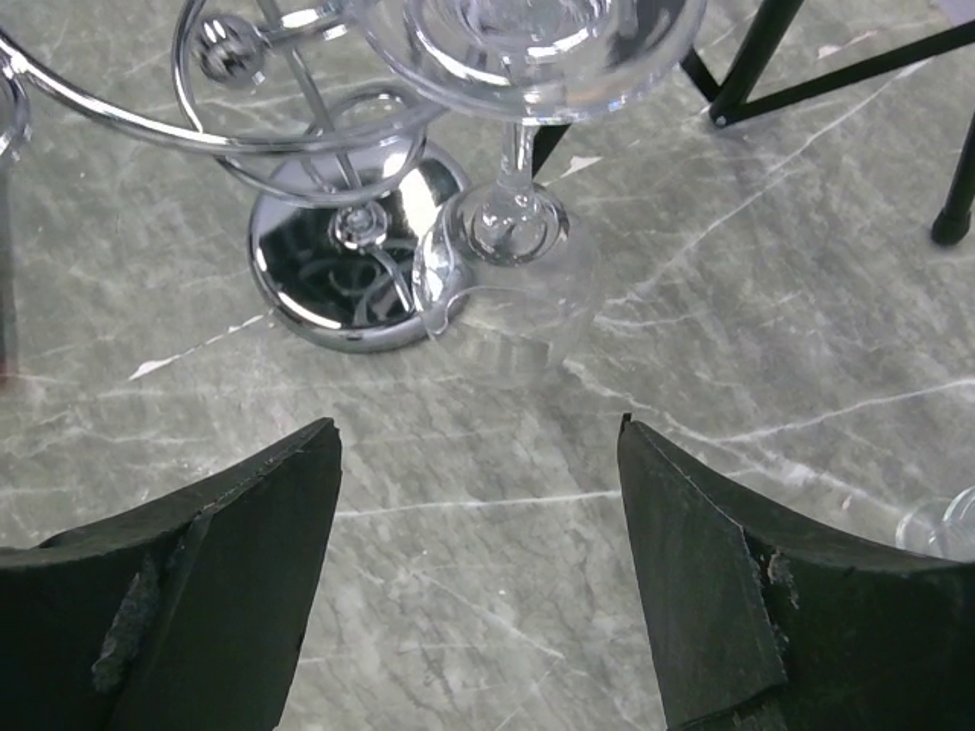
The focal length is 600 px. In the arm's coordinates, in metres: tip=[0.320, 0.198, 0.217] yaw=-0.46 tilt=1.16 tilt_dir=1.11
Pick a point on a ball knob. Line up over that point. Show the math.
Ball knob: at (229, 49)
Going straight down, the gripper lands at: (493, 493)
Error right in the image ≈ -0.094 m
Error up in the image ≈ 0.147 m
Image right, in the arm's axes = (cos(yaw), sin(yaw)) = (cos(-0.46), sin(-0.46)) = (0.896, -0.444)
Image up, in the arm's axes = (-sin(yaw), cos(yaw)) = (0.444, 0.896)
Move = error right × image right + error up × image up = -0.094 × (0.896, -0.444) + 0.147 × (0.444, 0.896) = (-0.019, 0.173) m
Goal = tip + move = (0.320, 0.198) + (-0.019, 0.173) = (0.301, 0.371) m
Length of the move = √((-0.019)² + 0.173²) = 0.174 m
Lined up already (within 0.02 m)? 0.174 ≥ 0.02, so no
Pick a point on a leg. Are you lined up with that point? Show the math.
Leg: at (952, 221)
Going straight down, the gripper lands at: (493, 493)
Error right in the image ≈ 0.278 m
Error up in the image ≈ 0.159 m
Image right, in the arm's axes = (cos(yaw), sin(yaw)) = (cos(-0.46), sin(-0.46)) = (0.896, -0.444)
Image up, in the arm's axes = (-sin(yaw), cos(yaw)) = (0.444, 0.896)
Move = error right × image right + error up × image up = 0.278 × (0.896, -0.444) + 0.159 × (0.444, 0.896) = (0.320, 0.019) m
Goal = tip + move = (0.320, 0.198) + (0.320, 0.019) = (0.640, 0.217) m
Length of the move = √(0.320² + 0.019²) = 0.321 m
Lined up (within 0.02 m)? 0.321 ≥ 0.02, so no
